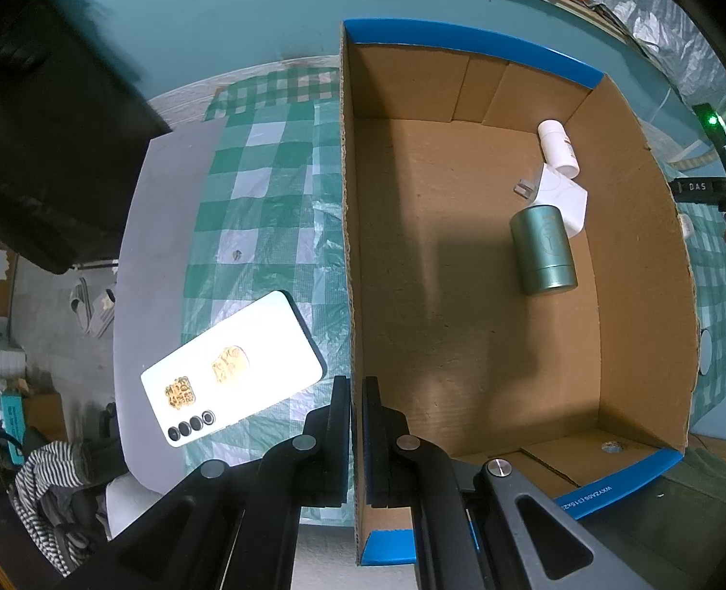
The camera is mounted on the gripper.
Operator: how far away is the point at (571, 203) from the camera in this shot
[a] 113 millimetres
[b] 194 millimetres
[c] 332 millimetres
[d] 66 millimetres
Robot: [b]
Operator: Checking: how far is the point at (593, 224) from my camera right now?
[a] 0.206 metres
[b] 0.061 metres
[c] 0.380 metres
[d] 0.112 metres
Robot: [a]
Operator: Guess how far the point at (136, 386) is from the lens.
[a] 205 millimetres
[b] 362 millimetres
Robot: [a]
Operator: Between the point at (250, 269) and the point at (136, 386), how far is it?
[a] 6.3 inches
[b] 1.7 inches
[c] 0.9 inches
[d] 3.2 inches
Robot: [a]
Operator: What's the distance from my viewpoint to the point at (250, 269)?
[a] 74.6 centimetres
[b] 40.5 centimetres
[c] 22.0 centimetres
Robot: [c]
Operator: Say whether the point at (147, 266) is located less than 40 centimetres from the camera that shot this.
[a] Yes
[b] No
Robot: [a]
